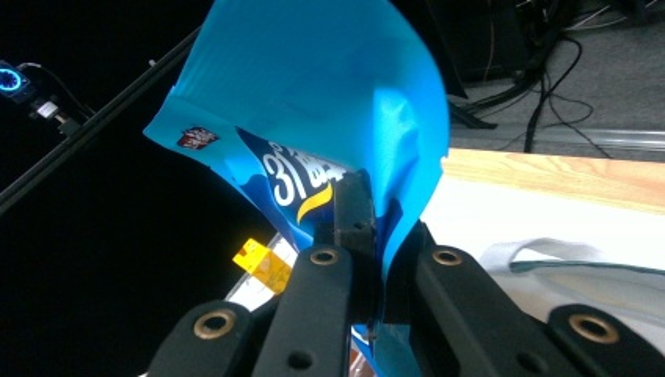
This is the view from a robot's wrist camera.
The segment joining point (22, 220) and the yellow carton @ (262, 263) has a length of 95.2 cm.
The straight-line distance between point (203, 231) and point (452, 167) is 100.1 cm.
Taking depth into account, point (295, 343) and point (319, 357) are 0.5 cm apart.
